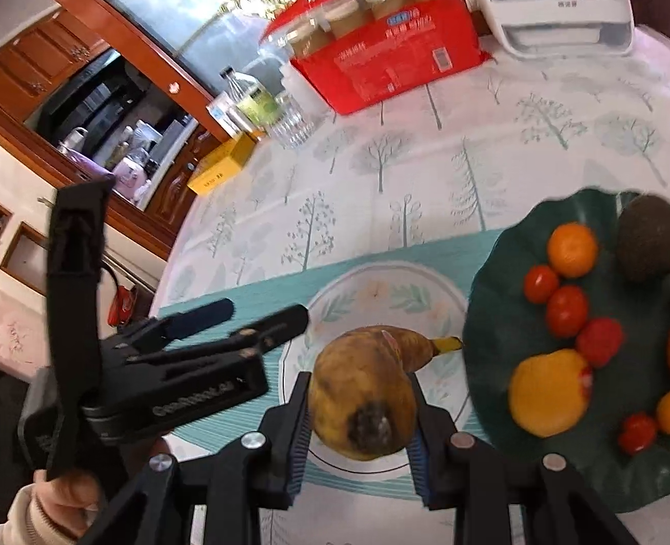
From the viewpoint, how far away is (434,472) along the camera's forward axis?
0.209 ft

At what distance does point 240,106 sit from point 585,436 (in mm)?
776

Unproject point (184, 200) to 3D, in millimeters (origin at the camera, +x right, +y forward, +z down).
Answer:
(-825, 1547, -406)

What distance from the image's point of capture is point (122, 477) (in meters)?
0.092

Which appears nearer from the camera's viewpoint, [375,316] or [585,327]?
[585,327]

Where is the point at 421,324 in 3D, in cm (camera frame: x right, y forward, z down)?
(7.4, 25.7, 4.4)

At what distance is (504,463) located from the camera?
61 mm

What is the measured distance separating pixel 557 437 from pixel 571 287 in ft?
0.335

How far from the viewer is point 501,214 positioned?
26.2 centimetres

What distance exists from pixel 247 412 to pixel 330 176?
336 mm

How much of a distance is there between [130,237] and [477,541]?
1585 millimetres

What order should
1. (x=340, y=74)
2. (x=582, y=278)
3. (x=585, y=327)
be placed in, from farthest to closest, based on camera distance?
1. (x=340, y=74)
2. (x=582, y=278)
3. (x=585, y=327)

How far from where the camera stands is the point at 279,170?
552 mm

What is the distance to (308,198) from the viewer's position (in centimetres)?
44.9

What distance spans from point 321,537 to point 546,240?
31.9 centimetres

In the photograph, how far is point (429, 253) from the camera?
0.288m

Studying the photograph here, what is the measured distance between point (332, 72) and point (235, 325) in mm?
414

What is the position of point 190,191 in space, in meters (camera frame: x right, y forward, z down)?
(-0.816, 1.591, -0.465)

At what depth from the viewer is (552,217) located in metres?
0.207

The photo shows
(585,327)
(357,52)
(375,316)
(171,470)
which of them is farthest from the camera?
(357,52)

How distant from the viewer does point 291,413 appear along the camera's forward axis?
91 mm

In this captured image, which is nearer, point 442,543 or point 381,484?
point 442,543

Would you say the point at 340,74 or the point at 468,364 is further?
the point at 340,74
